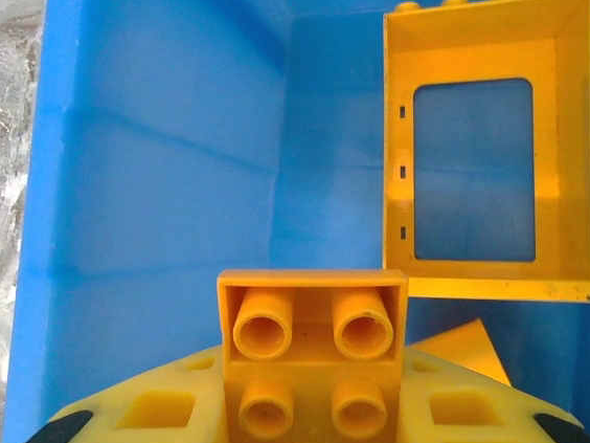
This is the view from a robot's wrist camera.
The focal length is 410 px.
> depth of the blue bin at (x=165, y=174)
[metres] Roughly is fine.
Its depth is about 0.12 m.
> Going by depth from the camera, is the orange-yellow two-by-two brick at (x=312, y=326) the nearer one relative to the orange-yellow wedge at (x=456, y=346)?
yep
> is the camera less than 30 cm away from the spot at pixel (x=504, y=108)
yep
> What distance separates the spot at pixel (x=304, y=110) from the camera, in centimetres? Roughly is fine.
Roughly 18 cm.
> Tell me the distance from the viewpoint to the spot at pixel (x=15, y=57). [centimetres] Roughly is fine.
The depth is 25 cm.
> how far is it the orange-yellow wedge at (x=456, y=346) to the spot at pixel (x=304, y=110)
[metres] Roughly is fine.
approx 0.11 m
